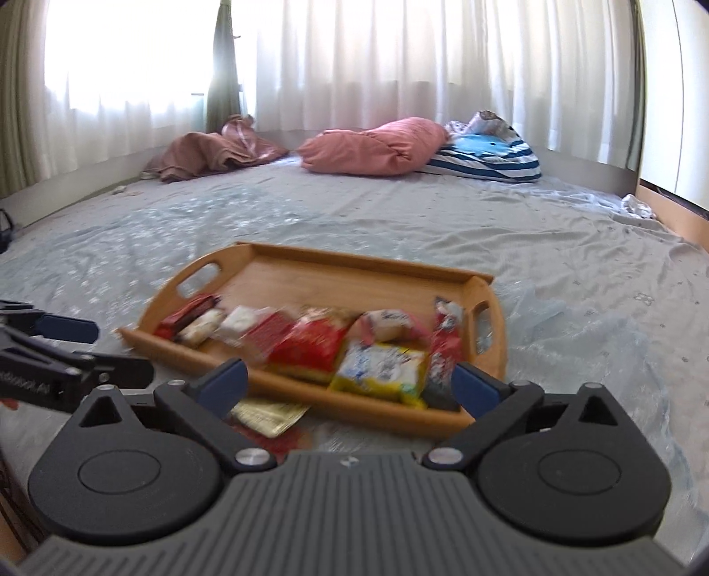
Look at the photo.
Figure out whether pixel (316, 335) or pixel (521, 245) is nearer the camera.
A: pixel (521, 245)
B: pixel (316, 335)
B: pixel (316, 335)
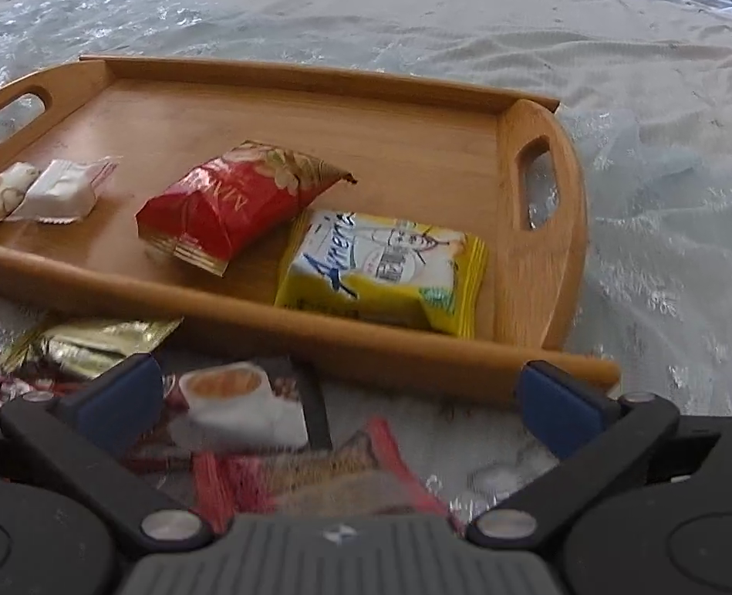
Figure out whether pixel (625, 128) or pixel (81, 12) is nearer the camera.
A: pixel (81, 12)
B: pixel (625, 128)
B: pixel (625, 128)
